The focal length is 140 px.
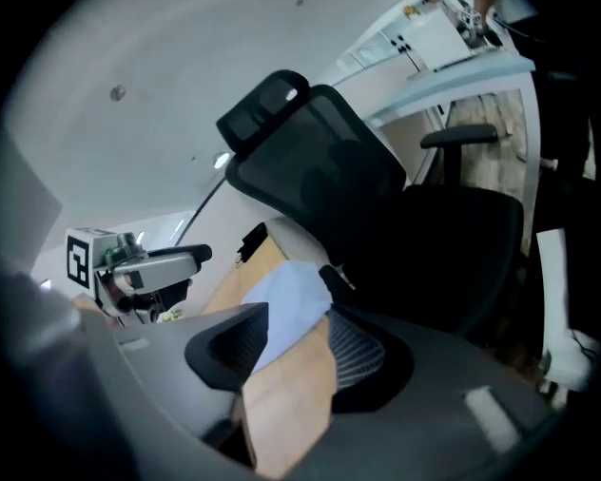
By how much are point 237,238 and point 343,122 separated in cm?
60.0

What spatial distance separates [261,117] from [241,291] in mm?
520

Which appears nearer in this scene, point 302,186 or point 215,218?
point 302,186

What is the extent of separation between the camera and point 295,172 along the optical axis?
0.43 metres

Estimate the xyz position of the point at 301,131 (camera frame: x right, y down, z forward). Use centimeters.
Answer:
(0.5, -36.1, 40.6)

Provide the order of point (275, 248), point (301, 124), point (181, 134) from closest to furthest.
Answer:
point (275, 248), point (301, 124), point (181, 134)

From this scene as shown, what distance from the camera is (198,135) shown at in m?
2.57

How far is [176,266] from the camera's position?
12.5cm

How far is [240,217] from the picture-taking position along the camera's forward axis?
54.6 centimetres

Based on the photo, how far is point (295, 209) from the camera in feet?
1.51

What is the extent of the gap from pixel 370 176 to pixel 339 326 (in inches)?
20.56

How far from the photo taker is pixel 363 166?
0.45 metres

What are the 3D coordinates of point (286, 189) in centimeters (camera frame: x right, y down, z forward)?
(-4.4, -16.4, 44.4)

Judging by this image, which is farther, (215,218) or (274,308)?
(215,218)

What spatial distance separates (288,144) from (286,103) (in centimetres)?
15.1

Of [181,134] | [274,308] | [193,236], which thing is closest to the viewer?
[274,308]

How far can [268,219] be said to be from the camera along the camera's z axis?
0.59 m

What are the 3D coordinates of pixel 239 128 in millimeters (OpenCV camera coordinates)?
(-195, -353, 362)

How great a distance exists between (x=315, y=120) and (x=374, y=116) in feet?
1.15

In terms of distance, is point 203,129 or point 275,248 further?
point 203,129

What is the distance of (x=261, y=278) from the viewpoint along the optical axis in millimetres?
266

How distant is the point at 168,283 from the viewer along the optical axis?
0.12 m

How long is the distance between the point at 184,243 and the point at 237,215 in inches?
9.78
